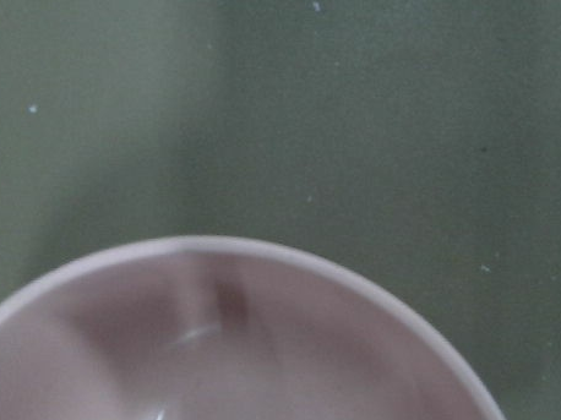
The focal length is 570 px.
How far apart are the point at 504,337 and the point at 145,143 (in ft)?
0.397

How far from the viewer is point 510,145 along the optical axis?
0.528 ft

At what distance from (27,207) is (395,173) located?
112mm

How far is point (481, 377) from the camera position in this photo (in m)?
0.162

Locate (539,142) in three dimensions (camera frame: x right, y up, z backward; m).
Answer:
(0.075, 0.020, -0.160)

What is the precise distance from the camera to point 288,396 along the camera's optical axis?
0.160m

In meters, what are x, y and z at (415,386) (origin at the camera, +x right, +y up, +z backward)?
(0.038, -0.050, -0.158)

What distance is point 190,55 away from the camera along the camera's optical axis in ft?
0.565

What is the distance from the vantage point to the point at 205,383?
16.2cm

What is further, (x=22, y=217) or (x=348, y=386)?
(x=22, y=217)

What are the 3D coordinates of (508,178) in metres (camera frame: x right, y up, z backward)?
(0.066, 0.009, -0.161)

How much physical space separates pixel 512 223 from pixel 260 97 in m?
0.083

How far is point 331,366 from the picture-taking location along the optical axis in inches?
6.25

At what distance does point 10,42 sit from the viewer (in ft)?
0.587

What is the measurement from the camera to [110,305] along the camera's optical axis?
16.0 cm

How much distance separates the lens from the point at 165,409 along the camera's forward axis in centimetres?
16.2

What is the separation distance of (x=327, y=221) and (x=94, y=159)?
7.3 centimetres

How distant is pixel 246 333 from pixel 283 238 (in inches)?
1.16
